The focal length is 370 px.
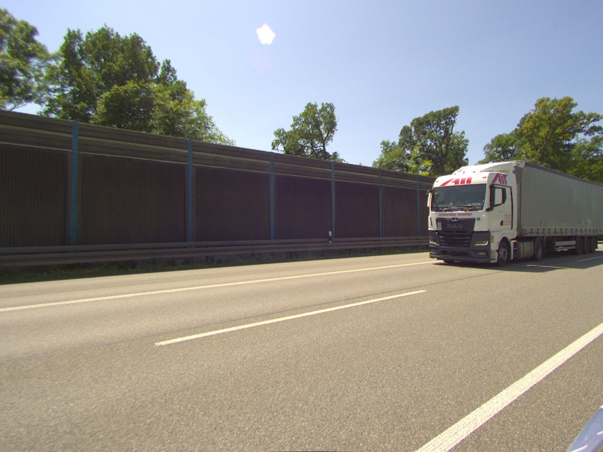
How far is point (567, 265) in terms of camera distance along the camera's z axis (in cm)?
1363

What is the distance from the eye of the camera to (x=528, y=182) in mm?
14909

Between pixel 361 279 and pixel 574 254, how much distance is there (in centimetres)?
1568

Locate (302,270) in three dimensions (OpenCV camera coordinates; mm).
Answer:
(22, 1410, 12273)

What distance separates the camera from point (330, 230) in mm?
19973

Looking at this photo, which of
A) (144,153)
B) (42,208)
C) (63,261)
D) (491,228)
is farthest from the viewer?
(144,153)

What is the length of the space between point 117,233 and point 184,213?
8.44 ft

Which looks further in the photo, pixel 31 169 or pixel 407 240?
pixel 407 240

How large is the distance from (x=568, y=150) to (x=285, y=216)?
6686cm

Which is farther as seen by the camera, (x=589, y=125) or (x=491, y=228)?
(x=589, y=125)

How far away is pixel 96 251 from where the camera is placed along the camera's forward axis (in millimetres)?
13055

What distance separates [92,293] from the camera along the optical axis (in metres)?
8.25

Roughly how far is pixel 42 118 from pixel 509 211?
16.5 m

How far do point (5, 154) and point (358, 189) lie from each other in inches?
620

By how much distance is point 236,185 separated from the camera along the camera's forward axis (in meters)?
16.6

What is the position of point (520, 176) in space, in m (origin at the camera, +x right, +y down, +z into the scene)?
(8.71, -1.90, 14.61)

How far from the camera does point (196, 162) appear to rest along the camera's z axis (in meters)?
15.6

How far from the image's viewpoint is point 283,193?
18201 millimetres

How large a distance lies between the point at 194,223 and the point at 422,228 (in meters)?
16.1

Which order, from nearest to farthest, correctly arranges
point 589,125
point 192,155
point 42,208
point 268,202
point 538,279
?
point 538,279, point 42,208, point 192,155, point 268,202, point 589,125

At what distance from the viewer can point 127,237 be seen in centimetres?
1371

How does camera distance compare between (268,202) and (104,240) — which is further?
(268,202)

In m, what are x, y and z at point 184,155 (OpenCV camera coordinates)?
(-4.71, -2.73, 15.24)
